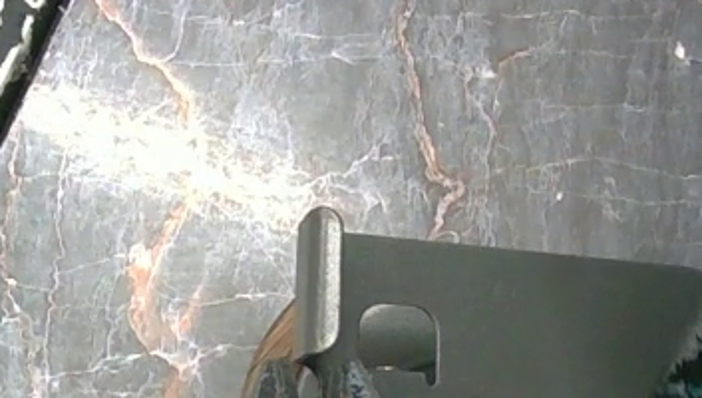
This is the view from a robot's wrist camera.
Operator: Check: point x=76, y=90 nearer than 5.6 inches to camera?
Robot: No
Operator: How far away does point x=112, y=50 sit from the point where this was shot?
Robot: 8.8 inches
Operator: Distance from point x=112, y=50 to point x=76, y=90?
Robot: 0.6 inches
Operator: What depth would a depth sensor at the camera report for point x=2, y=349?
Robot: 8.0 inches
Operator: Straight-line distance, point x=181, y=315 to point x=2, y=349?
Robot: 1.7 inches
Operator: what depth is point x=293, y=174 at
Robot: 8.8 inches
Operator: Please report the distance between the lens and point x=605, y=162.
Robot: 9.5 inches
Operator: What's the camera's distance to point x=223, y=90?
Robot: 8.9 inches
